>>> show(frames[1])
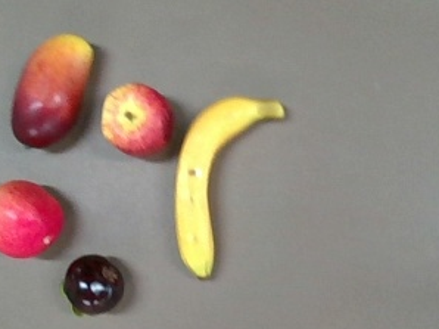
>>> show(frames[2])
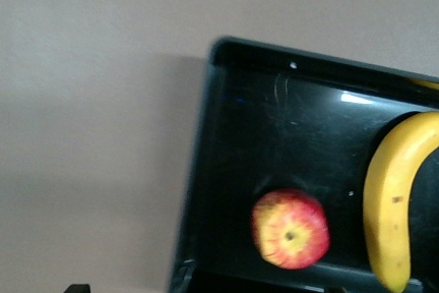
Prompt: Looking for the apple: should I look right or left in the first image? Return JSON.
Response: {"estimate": "left"}

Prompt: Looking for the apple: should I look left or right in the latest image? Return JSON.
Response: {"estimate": "right"}

